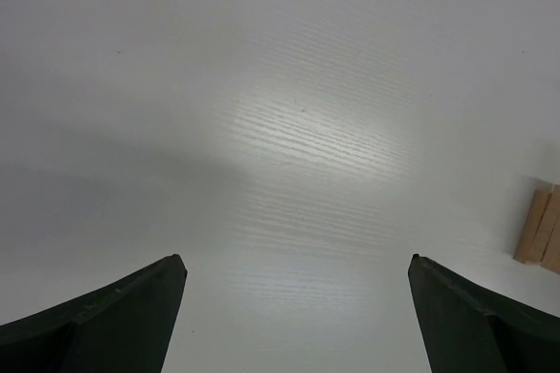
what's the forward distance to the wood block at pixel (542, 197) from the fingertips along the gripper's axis around 16.7 centimeters
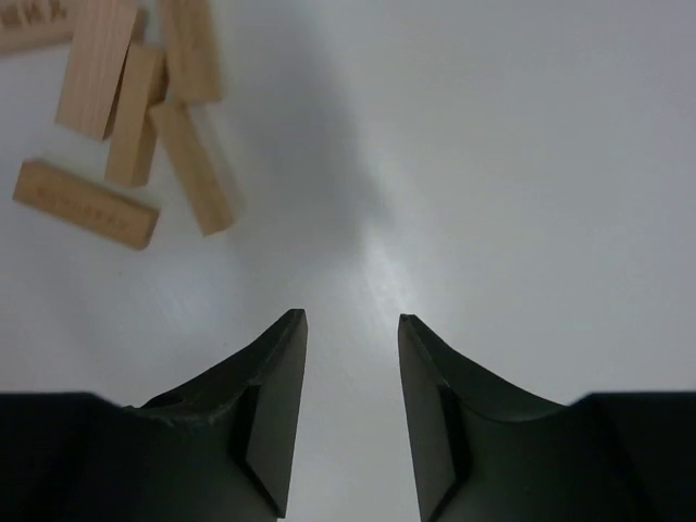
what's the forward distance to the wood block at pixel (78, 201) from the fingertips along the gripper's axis around 11.0 centimeters
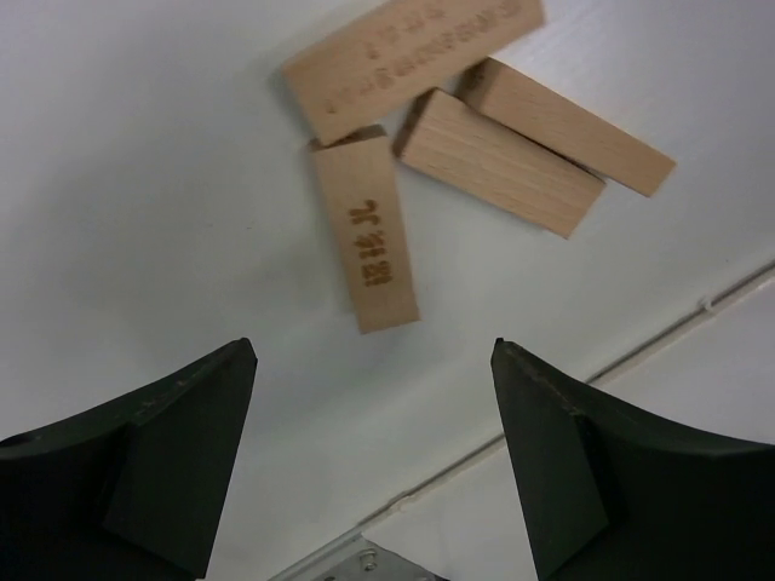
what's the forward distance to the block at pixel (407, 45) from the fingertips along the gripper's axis around 5.6 centimeters
